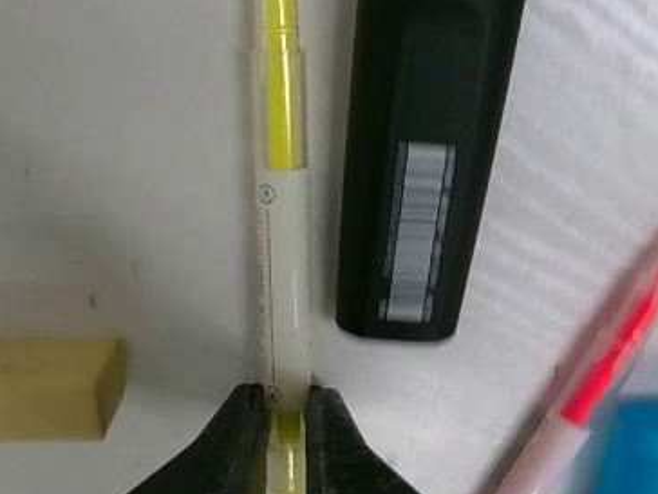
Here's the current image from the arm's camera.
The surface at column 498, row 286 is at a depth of 0.143m.
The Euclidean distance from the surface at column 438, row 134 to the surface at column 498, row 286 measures 0.038m.
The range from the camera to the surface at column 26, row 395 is 0.123m.
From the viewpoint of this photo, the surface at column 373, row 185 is 0.124m away.
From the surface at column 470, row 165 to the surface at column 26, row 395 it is 0.088m.
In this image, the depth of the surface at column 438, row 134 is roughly 0.121m.
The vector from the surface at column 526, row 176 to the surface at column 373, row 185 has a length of 0.033m.
